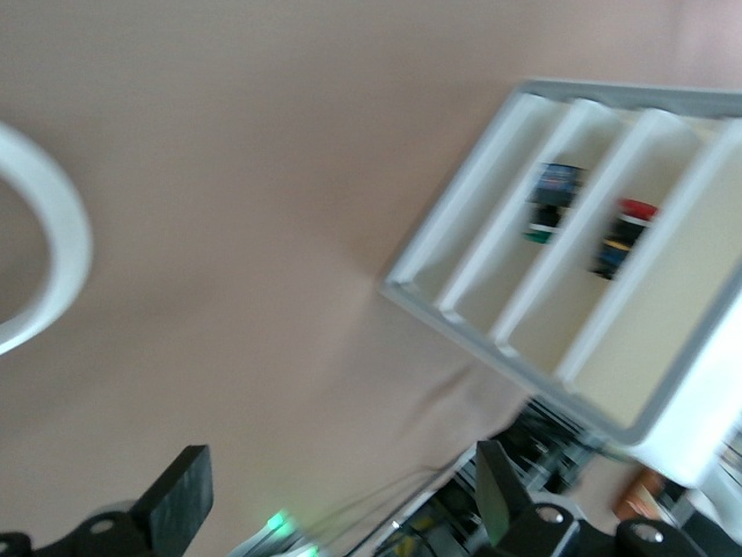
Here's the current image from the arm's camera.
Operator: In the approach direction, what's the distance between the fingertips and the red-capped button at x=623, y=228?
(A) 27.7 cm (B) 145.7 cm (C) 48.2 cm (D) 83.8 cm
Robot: A
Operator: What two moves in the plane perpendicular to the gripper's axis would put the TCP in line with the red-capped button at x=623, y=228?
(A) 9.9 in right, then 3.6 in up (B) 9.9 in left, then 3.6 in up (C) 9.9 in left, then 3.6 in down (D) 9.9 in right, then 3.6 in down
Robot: A
